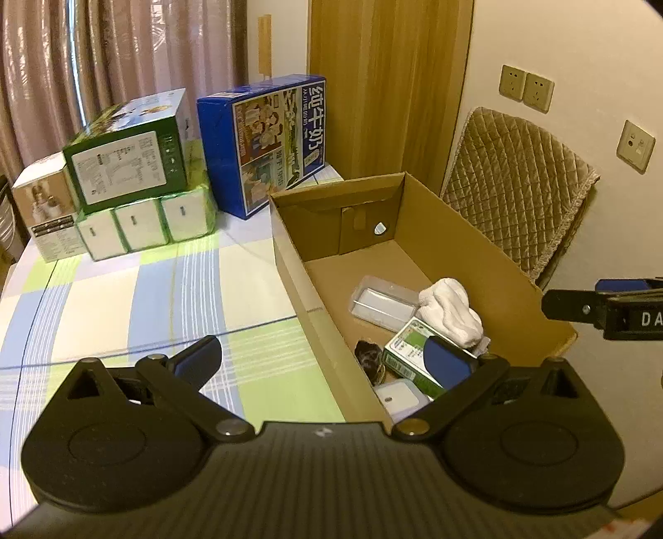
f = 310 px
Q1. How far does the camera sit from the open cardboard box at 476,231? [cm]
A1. 34.0cm from the camera.

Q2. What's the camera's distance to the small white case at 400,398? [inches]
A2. 10.8in.

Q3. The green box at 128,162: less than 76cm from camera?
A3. yes

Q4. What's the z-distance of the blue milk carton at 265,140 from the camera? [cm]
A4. About 51.8cm from the camera.

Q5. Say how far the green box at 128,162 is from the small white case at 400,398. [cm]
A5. Roughly 48.4cm in a straight line.

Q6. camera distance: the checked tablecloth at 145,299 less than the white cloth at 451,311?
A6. no

